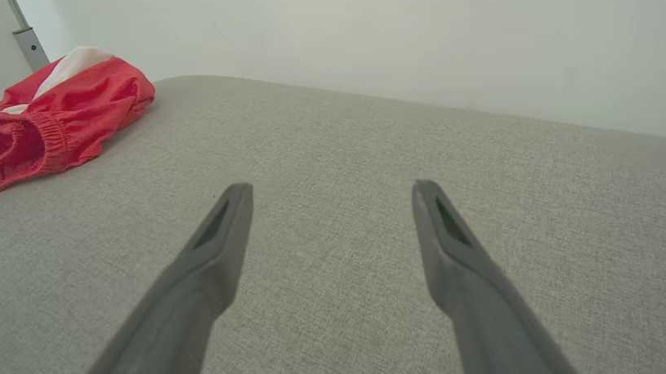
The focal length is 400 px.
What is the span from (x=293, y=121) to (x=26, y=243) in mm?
242

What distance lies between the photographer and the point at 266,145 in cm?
35.8

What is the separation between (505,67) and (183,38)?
24.11 inches

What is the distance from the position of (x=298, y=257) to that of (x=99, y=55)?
1.299ft

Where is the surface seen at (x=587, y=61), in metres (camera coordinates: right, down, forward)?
(0.300, -0.149, 0.452)

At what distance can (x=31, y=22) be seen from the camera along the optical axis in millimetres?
987

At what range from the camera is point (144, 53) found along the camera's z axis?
886 millimetres

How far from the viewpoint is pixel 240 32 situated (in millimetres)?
705

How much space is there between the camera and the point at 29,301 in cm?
25.9

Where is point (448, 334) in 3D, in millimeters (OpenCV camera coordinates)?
(56, 71, 190)

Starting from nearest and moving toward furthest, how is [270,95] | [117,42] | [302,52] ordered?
[270,95]
[302,52]
[117,42]

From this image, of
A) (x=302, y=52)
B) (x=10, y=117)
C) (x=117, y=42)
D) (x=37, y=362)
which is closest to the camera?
(x=37, y=362)

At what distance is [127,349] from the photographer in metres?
0.06

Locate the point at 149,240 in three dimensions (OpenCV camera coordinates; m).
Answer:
(-0.126, 0.037, 0.279)

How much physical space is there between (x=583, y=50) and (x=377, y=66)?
27.2cm

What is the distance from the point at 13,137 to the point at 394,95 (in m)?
0.47

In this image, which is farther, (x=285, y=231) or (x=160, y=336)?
(x=285, y=231)

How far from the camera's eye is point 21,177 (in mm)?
370

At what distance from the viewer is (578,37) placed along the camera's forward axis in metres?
0.45

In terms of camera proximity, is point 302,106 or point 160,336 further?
point 302,106

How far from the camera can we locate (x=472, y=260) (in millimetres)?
81

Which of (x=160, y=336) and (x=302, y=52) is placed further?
(x=302, y=52)
